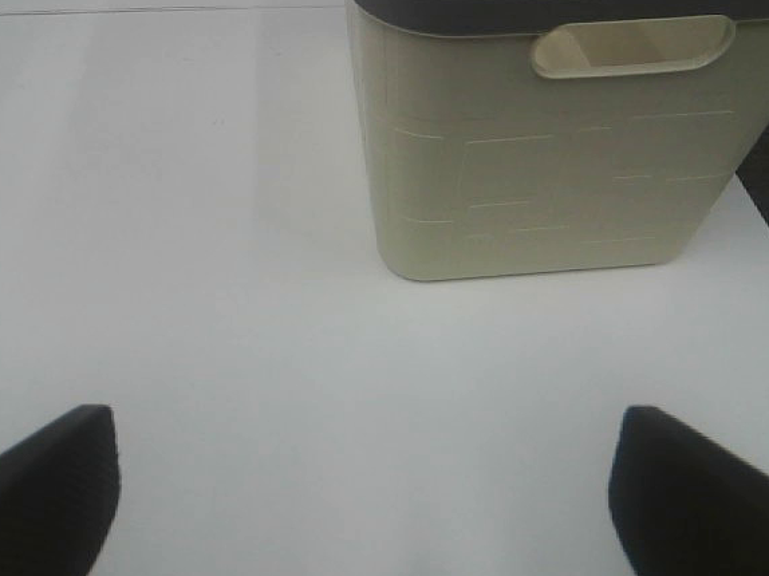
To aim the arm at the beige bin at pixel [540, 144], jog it 9.7 cm to the right and 1.4 cm up.
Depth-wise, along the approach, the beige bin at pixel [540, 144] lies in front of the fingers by 25.1 cm.
